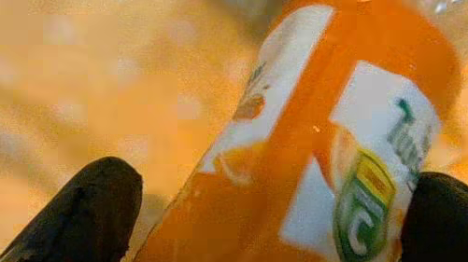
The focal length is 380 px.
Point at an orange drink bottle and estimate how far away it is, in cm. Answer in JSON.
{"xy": [294, 206], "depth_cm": 7.0}
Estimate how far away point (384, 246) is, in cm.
7.7
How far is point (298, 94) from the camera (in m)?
0.077
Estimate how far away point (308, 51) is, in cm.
8.1
